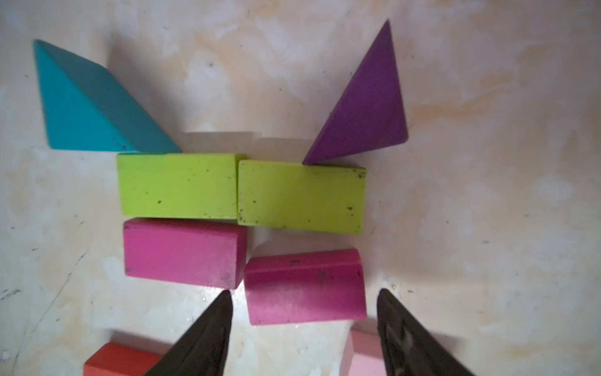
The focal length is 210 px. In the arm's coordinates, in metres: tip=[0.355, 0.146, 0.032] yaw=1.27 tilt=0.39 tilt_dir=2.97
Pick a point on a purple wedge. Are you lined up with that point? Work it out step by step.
Purple wedge: pixel (367, 103)
Going straight down, the gripper lands at: (304, 292)
Gap right in the image ~ 0.023 m
Gap up in the image ~ 0.080 m
Image right, in the arm's axes = (cos(yaw), sin(yaw)) = (cos(1.27), sin(1.27)) = (0.296, 0.955)
Image up, in the arm's axes = (-sin(yaw), cos(yaw)) = (-0.955, 0.296)
Move = gap right * image right + gap up * image up = 0.023 * (0.296, 0.955) + 0.080 * (-0.955, 0.296) = (-0.070, 0.046) m
Goal = tip + move = (0.355, 0.146) + (-0.070, 0.046) = (0.285, 0.192) m
Length of the move = sqrt((-0.070)**2 + 0.046**2) = 0.084 m
Lined up (within 0.02 m)? 0.084 >= 0.02, so no
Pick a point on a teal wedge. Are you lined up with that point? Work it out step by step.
Teal wedge: pixel (88, 107)
Going straight down, the gripper lands at: (304, 292)
Gap right in the image ~ -0.088 m
Gap up in the image ~ 0.080 m
Image right, in the arm's axes = (cos(yaw), sin(yaw)) = (cos(1.27), sin(1.27)) = (0.296, 0.955)
Image up, in the arm's axes = (-sin(yaw), cos(yaw)) = (-0.955, 0.296)
Move = gap right * image right + gap up * image up = -0.088 * (0.296, 0.955) + 0.080 * (-0.955, 0.296) = (-0.102, -0.060) m
Goal = tip + move = (0.355, 0.146) + (-0.102, -0.060) = (0.253, 0.086) m
Length of the move = sqrt((-0.102)**2 + (-0.060)**2) = 0.118 m
Lined up (within 0.02 m)? 0.118 >= 0.02, so no
